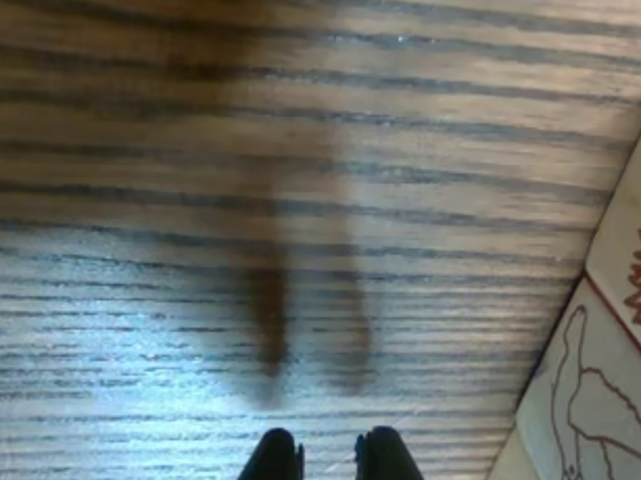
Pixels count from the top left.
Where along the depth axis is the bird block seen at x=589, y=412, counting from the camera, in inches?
3.6 in

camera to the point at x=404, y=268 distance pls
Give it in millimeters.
91 mm

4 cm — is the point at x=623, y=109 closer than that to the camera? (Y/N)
N

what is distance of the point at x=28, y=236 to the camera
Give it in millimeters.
79 mm

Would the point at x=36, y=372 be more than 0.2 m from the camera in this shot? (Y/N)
N

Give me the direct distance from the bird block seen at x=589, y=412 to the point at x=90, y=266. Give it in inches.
2.7 in

